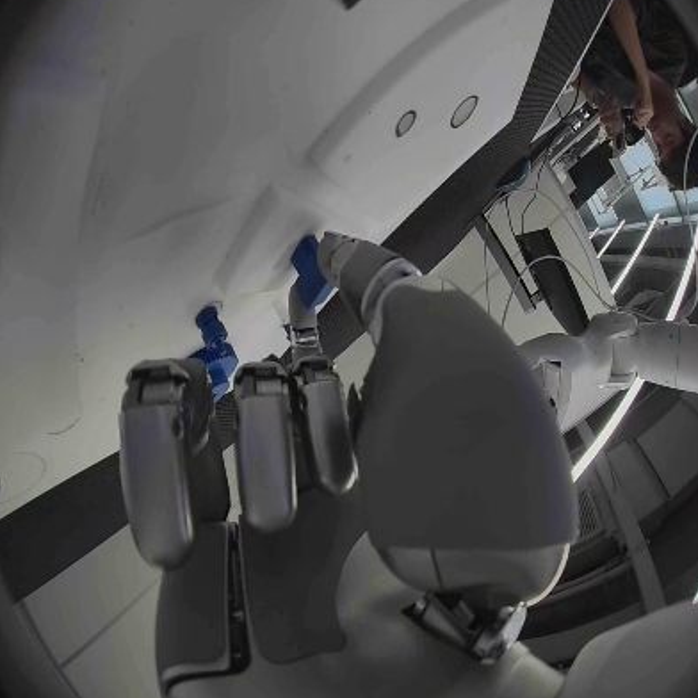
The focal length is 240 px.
Question: Compared with the surface at 323,209, is the surface at 520,154 farther from the camera?
Answer: Yes.

Question: Compared with the surface at 433,100, is the surface at 282,280 farther from the camera?
Answer: Yes.

Question: Compared with the surface at 542,154, is the surface at 316,207 farther from the camera?
Answer: No.

Question: From this vantage point, how far off is the surface at 431,86? I need it in millimeters. A rough figure will do.
Answer: About 79 mm.

Question: What is the direct line distance between the surface at 316,207 and the surface at 433,100? I need it in millimeters. A rough figure will do.
Answer: About 75 mm.

Question: What's the spatial distance between the surface at 282,280 and the surface at 520,154? I need it in millimeters. A rough figure will do.
Answer: About 491 mm.

